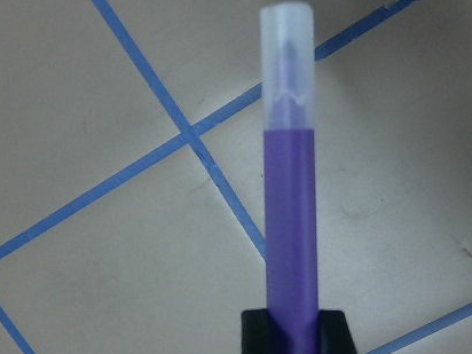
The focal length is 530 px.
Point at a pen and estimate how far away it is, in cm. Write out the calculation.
Position in the image: (288, 41)
Endpoints: (265, 214), (314, 213)
Span in the image = √((314 - 265)² + (214 - 213)²) = 49 px
Physical span ≈ 1.4 cm
Distance = focal length × physical span / span in the image = 530 × 1.4 / 49 = 15.1 cm
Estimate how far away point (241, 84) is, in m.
0.411
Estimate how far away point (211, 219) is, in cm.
43.9
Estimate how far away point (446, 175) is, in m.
0.408
